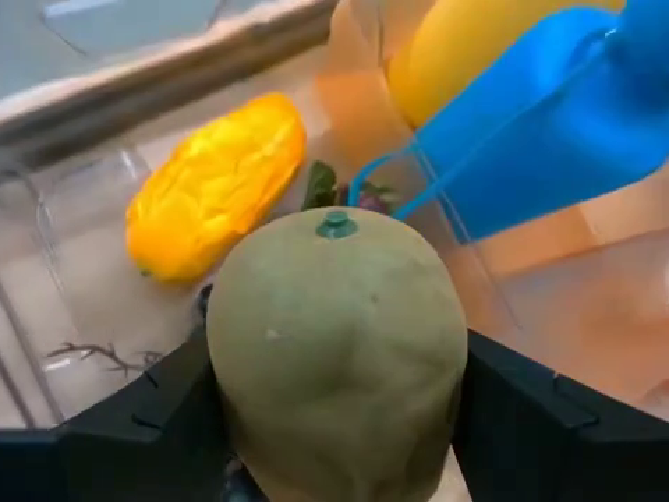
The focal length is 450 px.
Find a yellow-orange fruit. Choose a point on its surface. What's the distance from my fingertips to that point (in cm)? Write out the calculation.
Where the fingertips would meet: at (338, 334), depth ≈ 11.0 cm
Yellow-orange fruit: at (216, 181), depth ≈ 19.8 cm
Ahead = object depth - fingertip depth = 19.8 - 11.0 = 8.8 cm
Right of the fingertips ≈ -4.5 cm
Down from the fingertips ≈ -5.1 cm
Total distance = √(ahead² + right² + down²) = √(8.8² + (-4.5)² + (-5.1)²) = 11.1 cm
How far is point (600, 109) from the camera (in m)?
0.152
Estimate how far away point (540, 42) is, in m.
0.164
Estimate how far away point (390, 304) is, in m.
0.070
